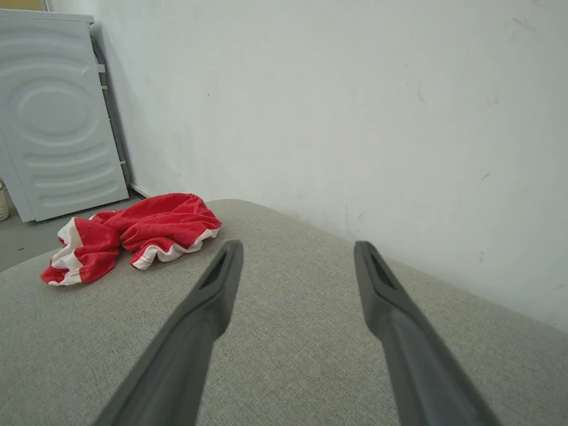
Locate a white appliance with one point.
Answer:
[41,112]

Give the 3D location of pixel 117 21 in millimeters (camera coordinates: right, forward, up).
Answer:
(-679, 1266, 785)

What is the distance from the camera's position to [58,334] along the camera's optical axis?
30.6 cm

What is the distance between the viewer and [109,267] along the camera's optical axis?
1.332ft

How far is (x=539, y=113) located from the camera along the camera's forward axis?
1.150 ft

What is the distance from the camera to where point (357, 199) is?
606mm

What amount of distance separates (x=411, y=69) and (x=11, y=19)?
164.4cm

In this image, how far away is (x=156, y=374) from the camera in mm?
61

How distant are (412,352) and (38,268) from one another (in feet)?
1.79

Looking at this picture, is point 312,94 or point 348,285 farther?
point 312,94

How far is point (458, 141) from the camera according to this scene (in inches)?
16.99

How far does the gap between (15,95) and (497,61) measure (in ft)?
5.82

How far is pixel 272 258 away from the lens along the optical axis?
1.373 feet

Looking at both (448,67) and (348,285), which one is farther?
(448,67)

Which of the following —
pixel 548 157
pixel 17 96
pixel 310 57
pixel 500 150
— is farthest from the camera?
pixel 17 96

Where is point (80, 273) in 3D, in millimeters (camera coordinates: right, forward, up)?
(-261, 382, -78)

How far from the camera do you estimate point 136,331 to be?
29.6 cm

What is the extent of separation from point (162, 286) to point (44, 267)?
21.9cm
